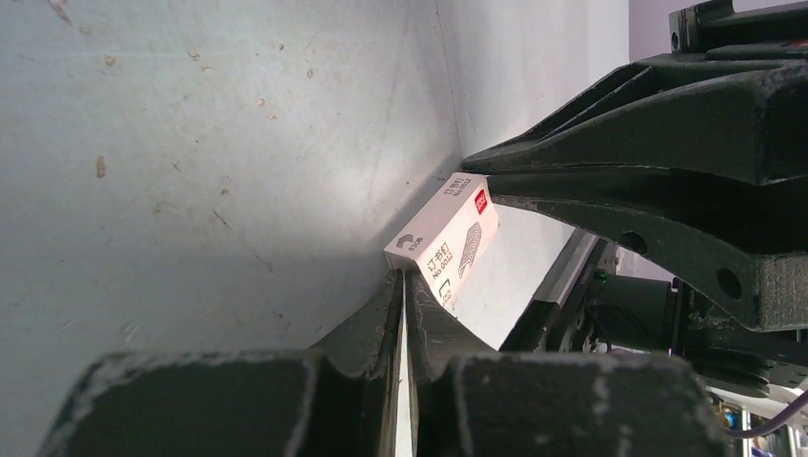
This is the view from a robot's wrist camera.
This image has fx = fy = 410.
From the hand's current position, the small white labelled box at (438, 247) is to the right.
